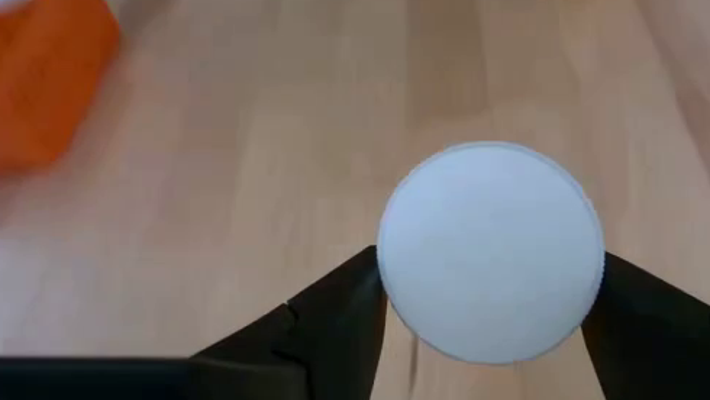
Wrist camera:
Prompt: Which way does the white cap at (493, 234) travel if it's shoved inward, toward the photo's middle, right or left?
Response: left

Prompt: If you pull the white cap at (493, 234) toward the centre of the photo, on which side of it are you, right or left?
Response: left

